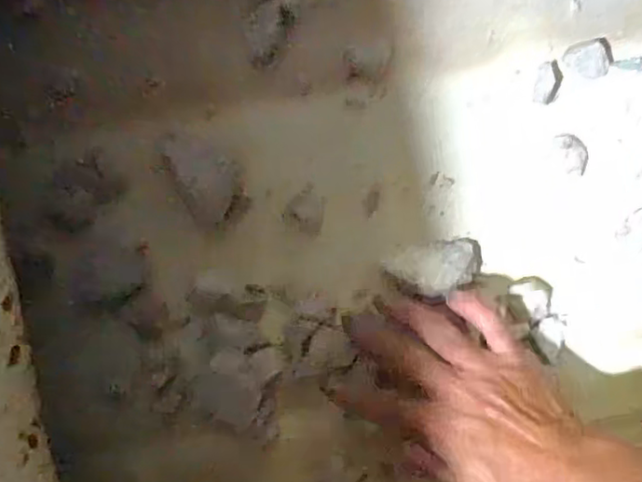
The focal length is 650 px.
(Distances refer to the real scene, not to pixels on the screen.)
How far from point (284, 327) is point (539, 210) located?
0.183 meters

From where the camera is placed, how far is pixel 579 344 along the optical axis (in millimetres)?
417

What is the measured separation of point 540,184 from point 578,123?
0.155 feet

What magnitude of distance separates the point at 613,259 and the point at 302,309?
8.22 inches

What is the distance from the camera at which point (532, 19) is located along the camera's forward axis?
0.422 meters

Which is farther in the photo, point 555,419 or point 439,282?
point 439,282

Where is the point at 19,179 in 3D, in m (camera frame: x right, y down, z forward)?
(-0.170, -0.035, 0.411)

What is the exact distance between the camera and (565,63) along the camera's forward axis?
412 mm

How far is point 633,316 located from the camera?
415 millimetres

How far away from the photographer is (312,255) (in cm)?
42.7

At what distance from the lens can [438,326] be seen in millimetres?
382

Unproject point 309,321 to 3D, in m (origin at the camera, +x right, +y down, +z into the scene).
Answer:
(-0.006, 0.051, 0.422)

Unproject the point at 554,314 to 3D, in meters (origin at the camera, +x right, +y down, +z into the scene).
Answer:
(0.155, 0.049, 0.415)

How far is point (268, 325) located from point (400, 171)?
13.1cm

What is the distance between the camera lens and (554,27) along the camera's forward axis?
42.0 centimetres

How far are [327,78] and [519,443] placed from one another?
25.5cm

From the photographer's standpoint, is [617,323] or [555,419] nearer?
[555,419]

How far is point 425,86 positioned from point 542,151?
0.088 metres

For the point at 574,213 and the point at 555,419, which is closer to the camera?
the point at 555,419

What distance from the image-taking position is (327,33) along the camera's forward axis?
0.428m

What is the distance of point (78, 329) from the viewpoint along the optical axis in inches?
16.66
